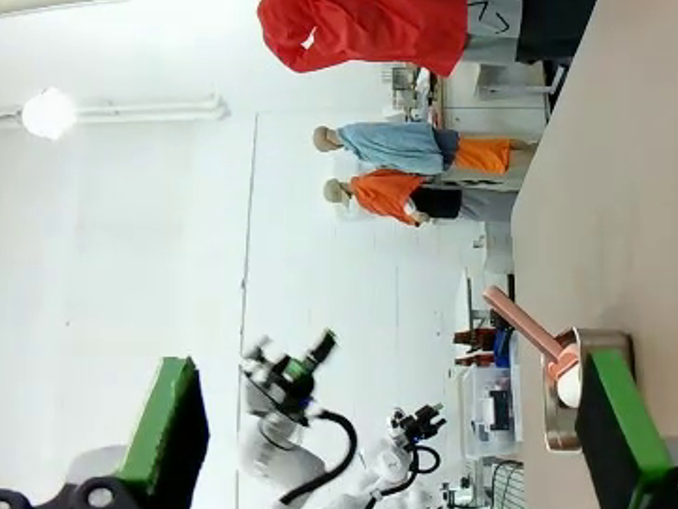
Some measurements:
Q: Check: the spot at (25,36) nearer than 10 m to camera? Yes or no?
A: Yes
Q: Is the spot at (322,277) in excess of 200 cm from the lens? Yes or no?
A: Yes
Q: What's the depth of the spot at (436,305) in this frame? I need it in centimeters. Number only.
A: 519.9
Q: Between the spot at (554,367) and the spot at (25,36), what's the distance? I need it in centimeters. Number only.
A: 504.4
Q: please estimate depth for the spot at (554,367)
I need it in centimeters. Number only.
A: 71.4
